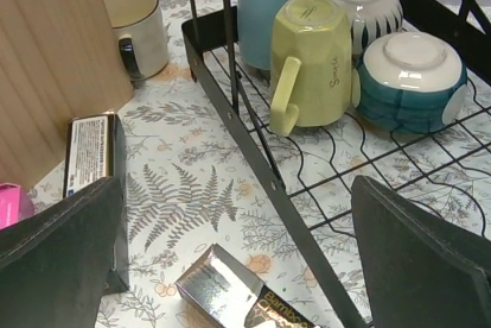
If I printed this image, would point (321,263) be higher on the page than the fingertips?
No.

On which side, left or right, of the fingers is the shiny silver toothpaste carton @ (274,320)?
right

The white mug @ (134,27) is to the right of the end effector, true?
No.

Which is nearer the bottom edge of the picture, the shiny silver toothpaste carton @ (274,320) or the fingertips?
The shiny silver toothpaste carton @ (274,320).

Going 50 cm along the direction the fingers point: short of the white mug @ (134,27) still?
No.

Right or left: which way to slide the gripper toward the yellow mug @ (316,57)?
right

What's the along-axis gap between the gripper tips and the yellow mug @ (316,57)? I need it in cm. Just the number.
23.5

